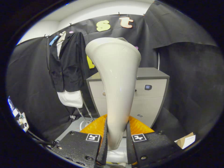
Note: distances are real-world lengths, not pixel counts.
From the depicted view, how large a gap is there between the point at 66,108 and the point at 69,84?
896mm

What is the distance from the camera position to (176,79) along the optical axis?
497 mm

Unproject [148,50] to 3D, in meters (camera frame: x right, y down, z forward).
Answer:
(0.422, -0.454, 0.717)

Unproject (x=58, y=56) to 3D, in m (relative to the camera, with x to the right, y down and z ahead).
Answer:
(-0.444, -0.253, 0.452)

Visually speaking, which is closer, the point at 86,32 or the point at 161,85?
the point at 161,85

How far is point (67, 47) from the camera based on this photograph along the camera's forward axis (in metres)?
0.45

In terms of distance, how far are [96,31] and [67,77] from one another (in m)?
0.74

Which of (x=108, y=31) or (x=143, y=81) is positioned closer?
(x=143, y=81)

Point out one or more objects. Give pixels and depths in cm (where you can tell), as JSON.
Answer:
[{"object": "white shirt", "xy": [70, 98], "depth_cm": 62.9}, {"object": "dark jacket", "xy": [68, 63], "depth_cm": 49.2}, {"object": "garment steamer", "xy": [116, 79]}, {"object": "grey cabinet", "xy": [146, 93], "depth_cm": 38.4}, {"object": "wall", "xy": [190, 77]}]

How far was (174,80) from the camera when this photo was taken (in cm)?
53.7

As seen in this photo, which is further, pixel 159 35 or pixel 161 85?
pixel 159 35

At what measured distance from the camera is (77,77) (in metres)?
0.54

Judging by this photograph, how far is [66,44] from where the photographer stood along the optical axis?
432 millimetres

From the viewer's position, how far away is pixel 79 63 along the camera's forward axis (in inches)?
20.65

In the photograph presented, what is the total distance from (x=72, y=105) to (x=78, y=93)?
20.8 cm

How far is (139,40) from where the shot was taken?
698 millimetres

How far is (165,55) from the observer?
588 millimetres

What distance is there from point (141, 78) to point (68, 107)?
135.8 cm
